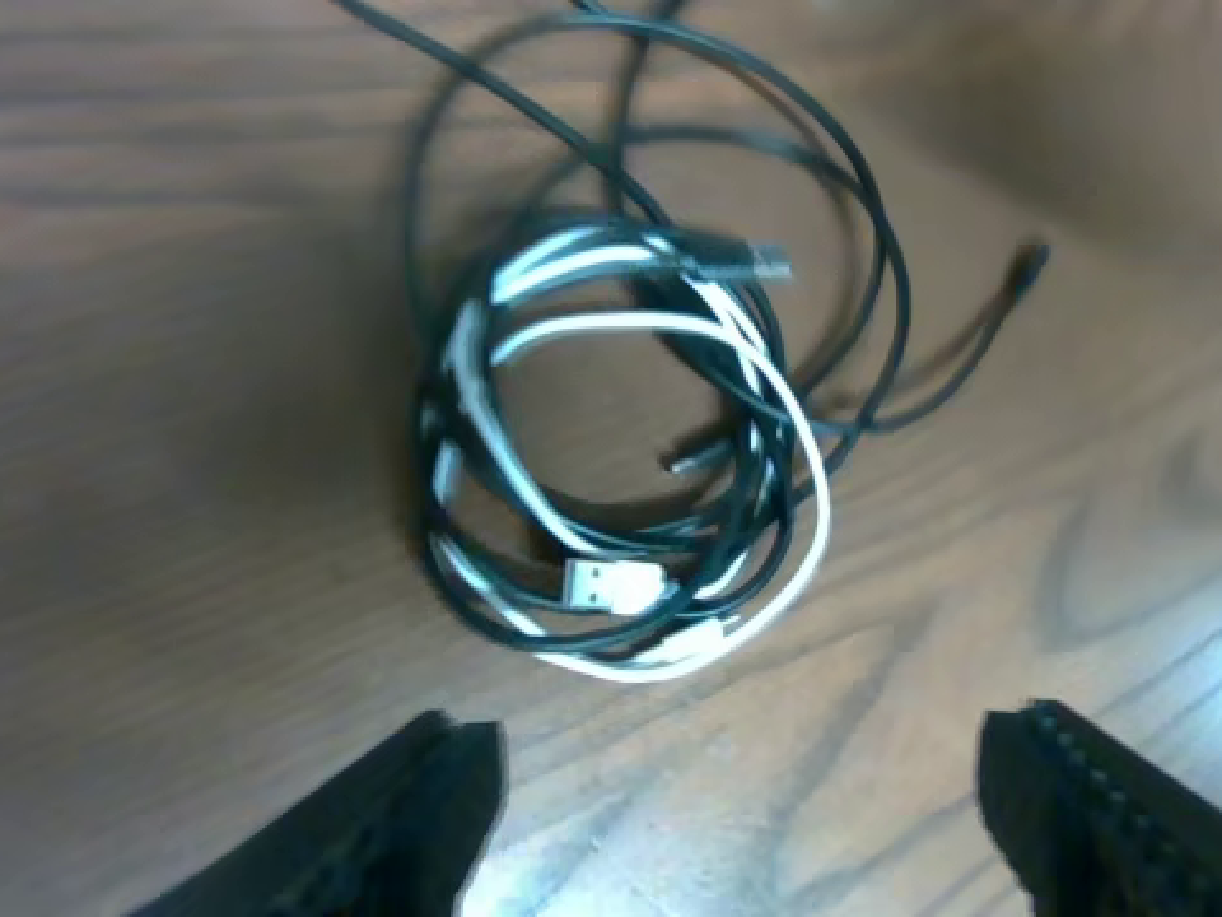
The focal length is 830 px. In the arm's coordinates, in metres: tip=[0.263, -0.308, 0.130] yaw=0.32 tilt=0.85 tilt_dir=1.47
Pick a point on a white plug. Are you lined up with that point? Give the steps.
White plug: pixel (614, 587)
Going straight down, the gripper lands at: (511, 731)
Offset right in the image: about 0.023 m
Offset up in the image: about 0.037 m
Image right, in the arm's axes = (cos(yaw), sin(yaw)) = (cos(0.32), sin(0.32)) = (0.949, 0.315)
Image up, in the arm's axes = (-sin(yaw), cos(yaw)) = (-0.315, 0.949)
Move = offset right * image right + offset up * image up = 0.023 * (0.949, 0.315) + 0.037 * (-0.315, 0.949) = (0.010, 0.042) m
New position = tip + move = (0.263, -0.308) + (0.010, 0.042) = (0.273, -0.266) m
Distance to move = sqrt(0.010^2 + 0.042^2) = 0.043 m
Lined up (within 0.02 m)? 0.043 >= 0.02, so no
